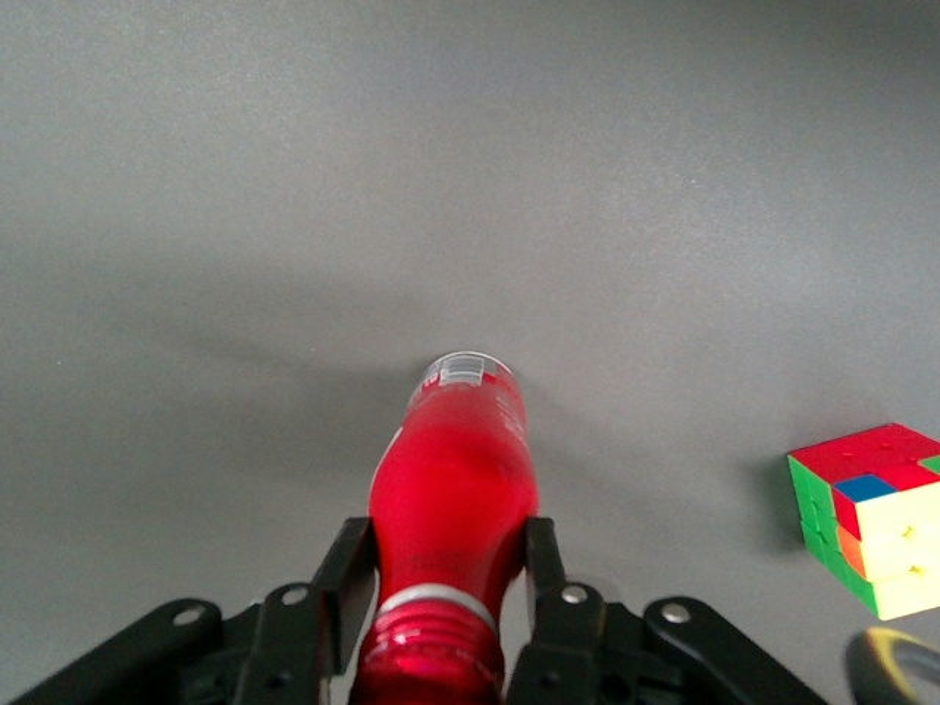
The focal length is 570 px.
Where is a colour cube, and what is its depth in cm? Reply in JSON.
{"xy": [870, 517], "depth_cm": 23.2}
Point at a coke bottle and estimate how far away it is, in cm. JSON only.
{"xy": [453, 478], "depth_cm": 15.3}
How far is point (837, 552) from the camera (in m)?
0.259
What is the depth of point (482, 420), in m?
0.185
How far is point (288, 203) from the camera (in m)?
0.260
